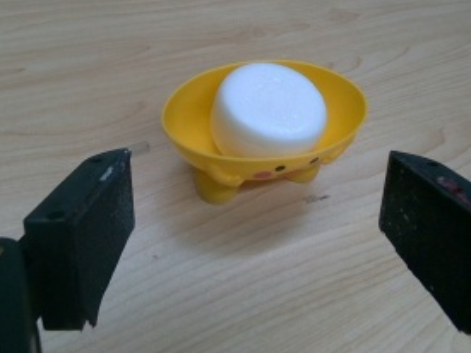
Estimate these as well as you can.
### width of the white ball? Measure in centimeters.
6.3 cm

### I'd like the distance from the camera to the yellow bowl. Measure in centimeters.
19.8 cm

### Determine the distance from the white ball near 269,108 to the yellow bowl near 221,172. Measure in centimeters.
4.3 cm

